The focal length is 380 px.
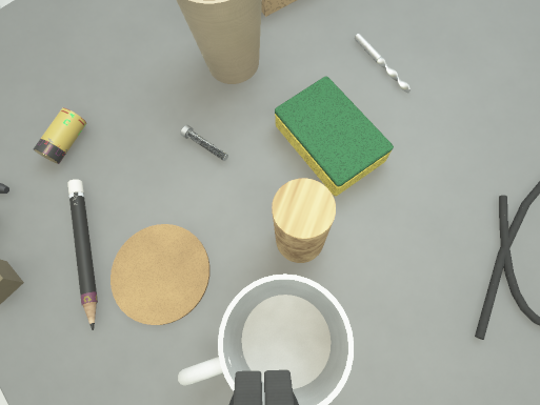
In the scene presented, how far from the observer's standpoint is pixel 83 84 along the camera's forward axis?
407 mm

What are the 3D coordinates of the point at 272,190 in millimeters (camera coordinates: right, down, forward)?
(2, -11, 357)

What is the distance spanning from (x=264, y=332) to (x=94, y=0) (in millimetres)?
427

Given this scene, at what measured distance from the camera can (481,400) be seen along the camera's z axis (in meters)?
0.29

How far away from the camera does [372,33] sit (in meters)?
0.41

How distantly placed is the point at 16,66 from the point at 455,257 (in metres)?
0.50

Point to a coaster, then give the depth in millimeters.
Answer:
(160, 275), 331 millimeters

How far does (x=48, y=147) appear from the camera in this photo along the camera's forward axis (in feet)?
1.17

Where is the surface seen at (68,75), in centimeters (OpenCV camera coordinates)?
(-22.2, -14.1, 41.3)

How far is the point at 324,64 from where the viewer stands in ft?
1.32

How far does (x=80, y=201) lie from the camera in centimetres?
35.1

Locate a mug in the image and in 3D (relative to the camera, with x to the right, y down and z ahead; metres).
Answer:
(284, 340), at (0.012, 0.112, 0.309)

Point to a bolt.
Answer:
[202, 142]

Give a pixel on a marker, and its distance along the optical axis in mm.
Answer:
[83,249], 333 mm

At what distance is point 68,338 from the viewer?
32.1 centimetres

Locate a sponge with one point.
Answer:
(332, 135)

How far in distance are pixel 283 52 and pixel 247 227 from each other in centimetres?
19.9

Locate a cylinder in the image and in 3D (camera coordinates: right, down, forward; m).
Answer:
[302, 219], at (0.021, 0.011, 0.253)

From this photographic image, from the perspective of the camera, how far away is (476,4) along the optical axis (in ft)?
1.37
